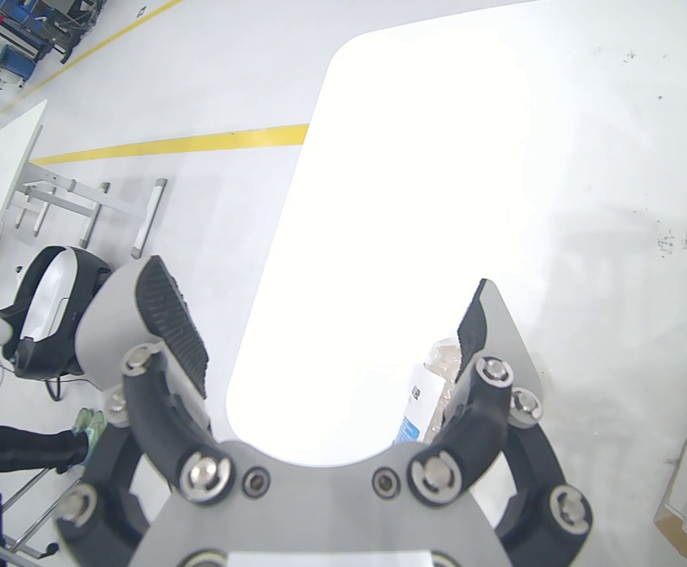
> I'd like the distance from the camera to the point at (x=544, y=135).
30.0cm, roughly.
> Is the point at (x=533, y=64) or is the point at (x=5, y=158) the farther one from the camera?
It's the point at (x=5, y=158).
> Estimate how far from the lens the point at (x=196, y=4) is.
It's 198.3cm away.
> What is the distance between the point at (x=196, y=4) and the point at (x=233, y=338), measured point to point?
Just about 248.7cm.
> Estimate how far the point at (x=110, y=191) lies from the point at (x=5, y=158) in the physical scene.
That's roughly 71.8cm.
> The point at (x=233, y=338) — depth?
It's about 120.2cm away.
